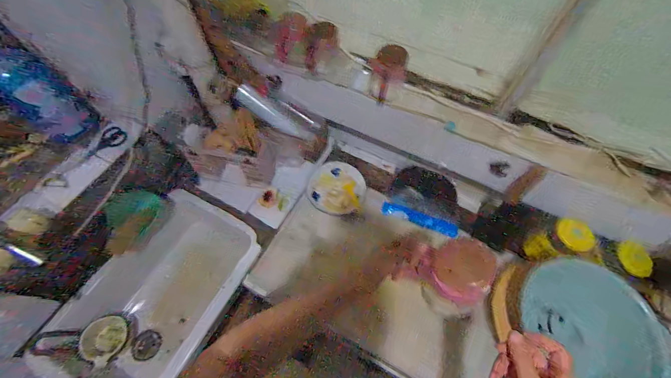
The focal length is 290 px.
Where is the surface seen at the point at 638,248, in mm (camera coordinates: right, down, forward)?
(706, 138, 669)

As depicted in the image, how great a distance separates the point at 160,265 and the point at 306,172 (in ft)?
1.703

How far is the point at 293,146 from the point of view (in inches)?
36.79

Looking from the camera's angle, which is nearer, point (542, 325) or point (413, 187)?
point (542, 325)

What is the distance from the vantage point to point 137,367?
0.839 m

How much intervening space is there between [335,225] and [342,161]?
21.2cm

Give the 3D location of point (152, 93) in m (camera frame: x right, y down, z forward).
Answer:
(-0.433, -0.225, 0.679)

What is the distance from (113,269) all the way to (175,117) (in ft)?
1.483

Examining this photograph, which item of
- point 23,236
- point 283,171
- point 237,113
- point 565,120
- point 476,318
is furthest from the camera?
point 283,171

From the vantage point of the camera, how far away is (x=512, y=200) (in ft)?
2.521

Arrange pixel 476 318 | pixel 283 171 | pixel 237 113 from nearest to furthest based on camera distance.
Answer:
1. pixel 476 318
2. pixel 237 113
3. pixel 283 171

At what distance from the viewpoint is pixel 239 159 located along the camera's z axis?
87.8 cm

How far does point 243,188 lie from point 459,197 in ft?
2.163

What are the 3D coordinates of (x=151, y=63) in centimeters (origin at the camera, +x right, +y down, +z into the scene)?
(-41.3, -28.1, 64.6)

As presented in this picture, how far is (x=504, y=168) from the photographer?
74.4cm

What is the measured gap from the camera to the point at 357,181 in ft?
2.981

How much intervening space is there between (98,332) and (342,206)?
0.770m

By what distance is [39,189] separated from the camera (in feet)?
1.995

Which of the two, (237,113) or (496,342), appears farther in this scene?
(237,113)

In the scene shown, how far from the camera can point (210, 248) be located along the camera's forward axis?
893 mm

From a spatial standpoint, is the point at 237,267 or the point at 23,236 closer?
the point at 23,236

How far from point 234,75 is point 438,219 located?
71.2cm

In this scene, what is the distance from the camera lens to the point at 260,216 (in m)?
0.927
